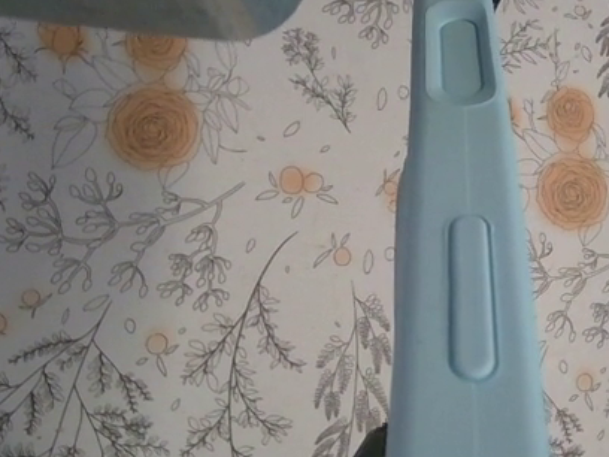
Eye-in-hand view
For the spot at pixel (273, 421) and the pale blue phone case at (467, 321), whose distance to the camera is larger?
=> The spot at pixel (273, 421)
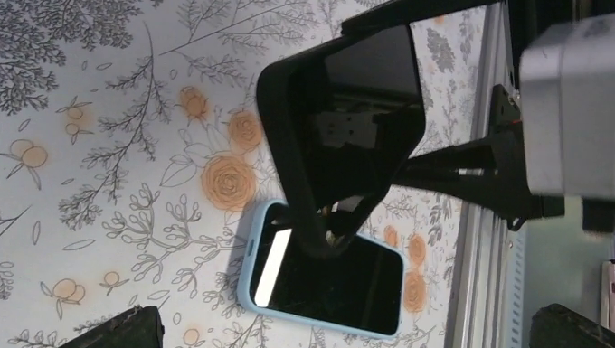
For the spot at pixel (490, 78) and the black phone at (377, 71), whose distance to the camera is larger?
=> The spot at pixel (490, 78)
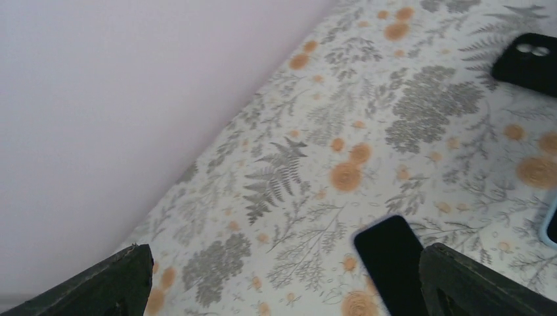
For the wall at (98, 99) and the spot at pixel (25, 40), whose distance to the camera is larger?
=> The wall at (98, 99)
